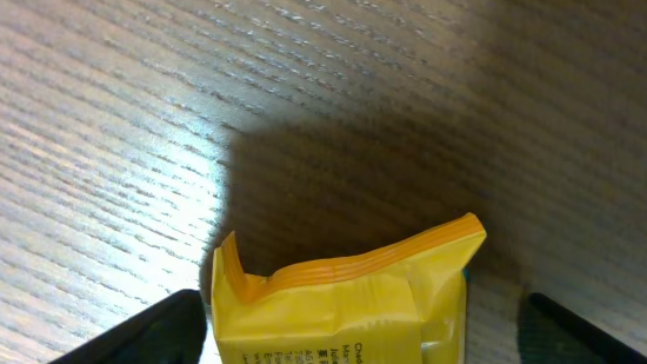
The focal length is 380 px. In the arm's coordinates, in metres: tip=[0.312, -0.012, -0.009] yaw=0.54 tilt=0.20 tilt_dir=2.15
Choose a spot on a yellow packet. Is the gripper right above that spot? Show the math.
Yellow packet: pixel (349, 322)
Spot straight below the gripper: (355, 310)
Offset right in the picture ≈ 0.001 m
Offset up in the picture ≈ 0.013 m (as if seen from straight overhead; perspective puts the point's pixel below the landing spot)
Picture right, in the arm's axes = (cos(yaw), sin(yaw)) = (cos(0.54), sin(0.54)) = (0.858, 0.514)
Picture up, in the arm's axes = (-sin(yaw), cos(yaw)) = (-0.514, 0.858)
Move = offset right * picture right + offset up * picture up = 0.001 * (0.858, 0.514) + 0.013 * (-0.514, 0.858) = (-0.006, 0.012) m
Goal = tip + move = (0.312, -0.012) + (-0.006, 0.012) = (0.306, 0.000) m
Length of the move = sqrt((-0.006)^2 + 0.012^2) = 0.013 m
Lined up (within 0.02 m)? 0.013 < 0.02, so yes
